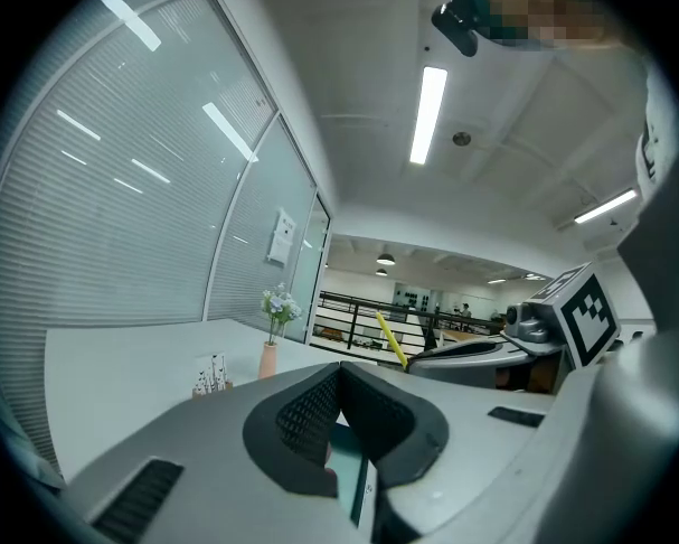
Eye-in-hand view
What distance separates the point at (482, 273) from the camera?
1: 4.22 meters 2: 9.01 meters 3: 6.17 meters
1
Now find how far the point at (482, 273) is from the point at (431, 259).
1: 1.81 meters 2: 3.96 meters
1
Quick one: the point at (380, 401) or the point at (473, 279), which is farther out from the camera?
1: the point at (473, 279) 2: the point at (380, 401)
1
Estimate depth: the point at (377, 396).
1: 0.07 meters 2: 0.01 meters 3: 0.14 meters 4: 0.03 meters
1
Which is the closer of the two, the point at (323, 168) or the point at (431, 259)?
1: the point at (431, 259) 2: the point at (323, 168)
2
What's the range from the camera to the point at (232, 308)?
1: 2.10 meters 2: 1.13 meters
2
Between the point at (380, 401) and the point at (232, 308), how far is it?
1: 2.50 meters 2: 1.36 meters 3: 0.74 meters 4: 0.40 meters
2
